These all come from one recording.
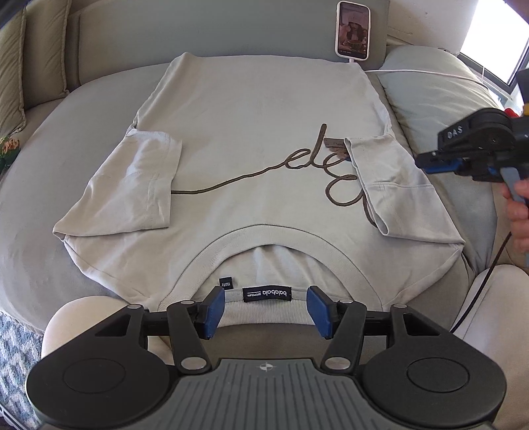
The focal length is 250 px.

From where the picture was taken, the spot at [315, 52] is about 0.464 m away.
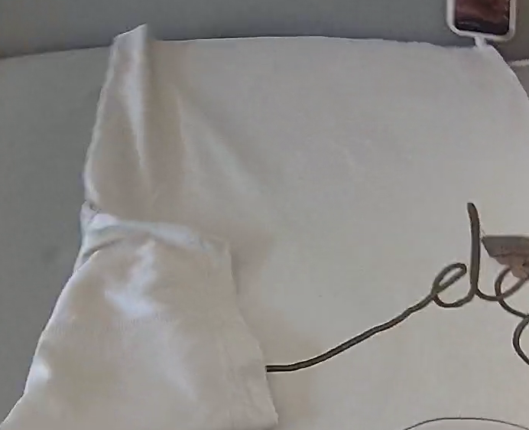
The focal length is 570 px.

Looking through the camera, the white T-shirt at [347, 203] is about 0.405 m away.
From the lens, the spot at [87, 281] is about 0.322 m away.
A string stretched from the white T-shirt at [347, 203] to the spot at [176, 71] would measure 0.237 m.
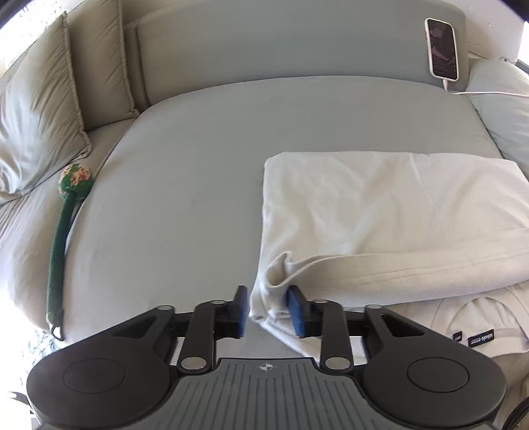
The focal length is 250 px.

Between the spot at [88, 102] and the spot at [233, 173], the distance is 0.524 m.
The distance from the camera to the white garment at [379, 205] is 0.258 m.
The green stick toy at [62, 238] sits 0.303 m from the camera.
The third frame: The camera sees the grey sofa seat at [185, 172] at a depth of 0.340 m.
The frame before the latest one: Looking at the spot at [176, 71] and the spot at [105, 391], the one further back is the spot at [176, 71].
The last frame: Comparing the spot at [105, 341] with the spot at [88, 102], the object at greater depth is the spot at [88, 102].
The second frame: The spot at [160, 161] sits 0.432 m from the camera.
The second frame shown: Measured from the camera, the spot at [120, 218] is 0.372 m away.
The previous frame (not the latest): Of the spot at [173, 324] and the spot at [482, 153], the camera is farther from the spot at [482, 153].
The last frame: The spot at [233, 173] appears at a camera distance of 0.322 m.
